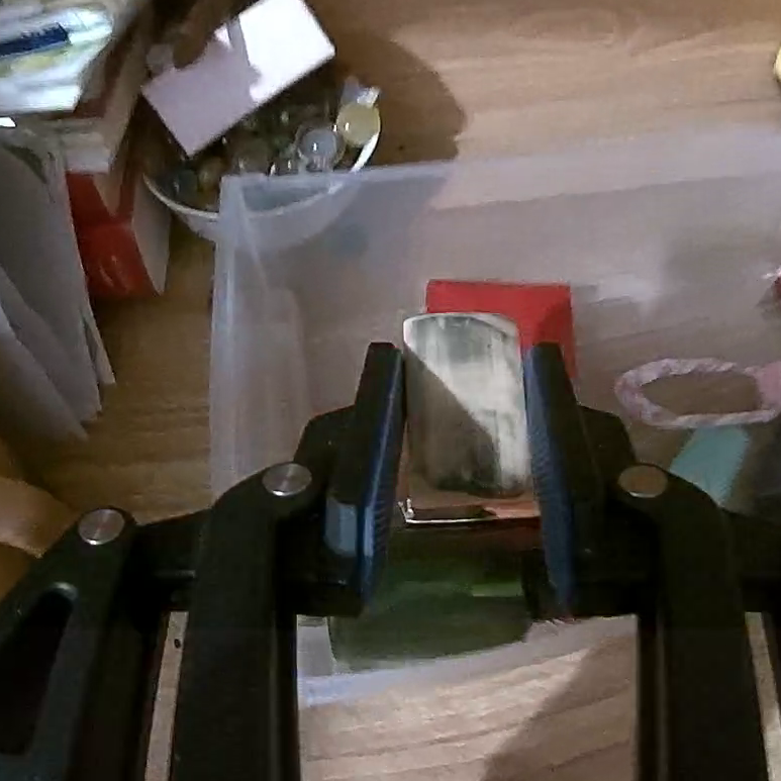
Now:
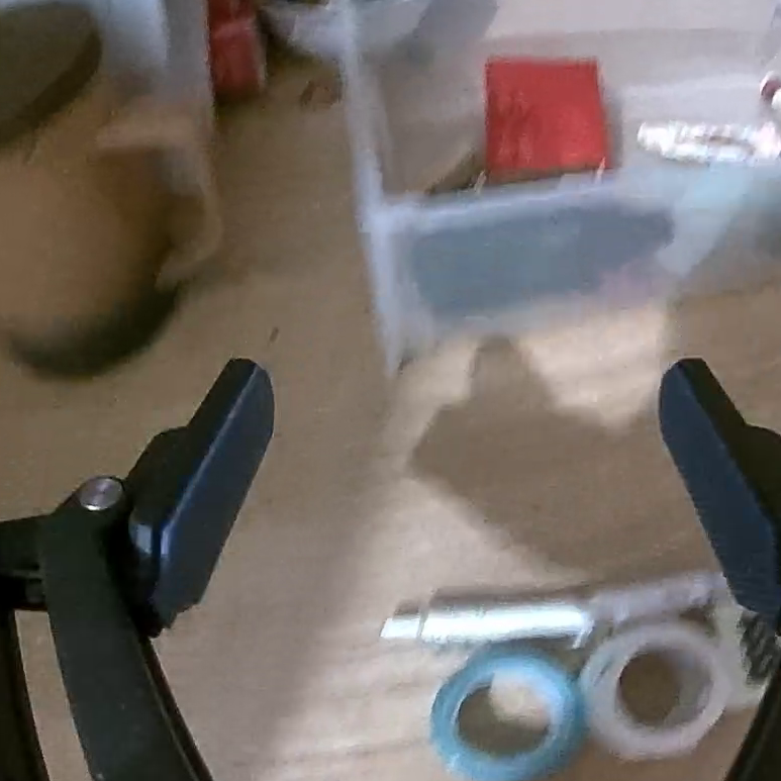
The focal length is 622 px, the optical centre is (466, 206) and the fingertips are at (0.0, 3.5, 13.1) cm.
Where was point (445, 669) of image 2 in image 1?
out of view
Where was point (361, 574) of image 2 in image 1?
out of view
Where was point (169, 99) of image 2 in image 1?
[28, 364]
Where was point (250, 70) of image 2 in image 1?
[140, 275]
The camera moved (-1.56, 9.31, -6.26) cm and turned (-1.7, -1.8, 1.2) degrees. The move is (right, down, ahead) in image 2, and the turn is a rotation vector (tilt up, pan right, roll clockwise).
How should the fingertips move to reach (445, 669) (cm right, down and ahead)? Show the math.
Match in image 1: out of view, so can't triangulate
Depth ~ 13.8 cm
Right of the camera ~ -0.6 cm
Down from the camera ~ 12.9 cm
From the fingertips = (right, down, depth) - fingertips = (-0.6, 12.9, 13.8) - (0.0, 3.5, 13.1) = (-0.6, 9.4, 0.7) cm
Between the fingers? no
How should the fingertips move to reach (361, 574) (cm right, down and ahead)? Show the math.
Match in image 1: out of view, so can't triangulate
Depth ~ 15.9 cm
Right of the camera ~ -3.1 cm
Down from the camera ~ 10.9 cm
From the fingertips = (right, down, depth) - fingertips = (-3.1, 10.9, 15.9) - (0.0, 3.5, 13.1) = (-3.1, 7.4, 2.8) cm
Between the fingers? no
